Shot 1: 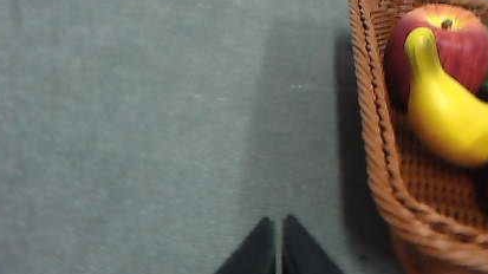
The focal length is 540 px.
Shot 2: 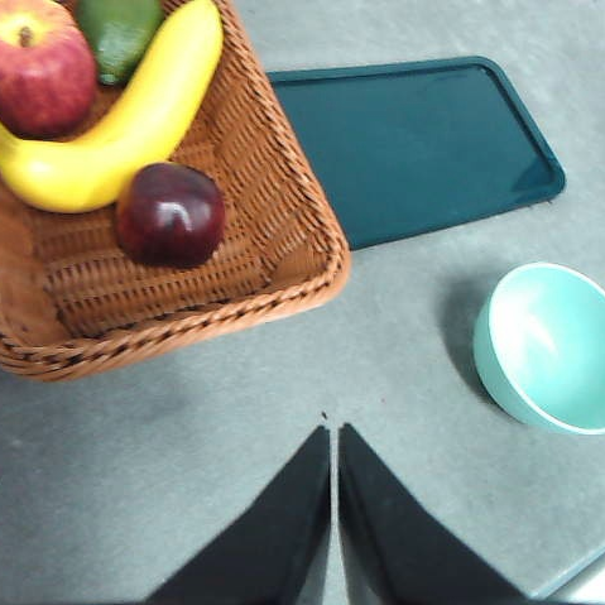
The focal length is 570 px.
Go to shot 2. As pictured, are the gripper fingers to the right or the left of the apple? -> right
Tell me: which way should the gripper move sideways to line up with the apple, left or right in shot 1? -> right
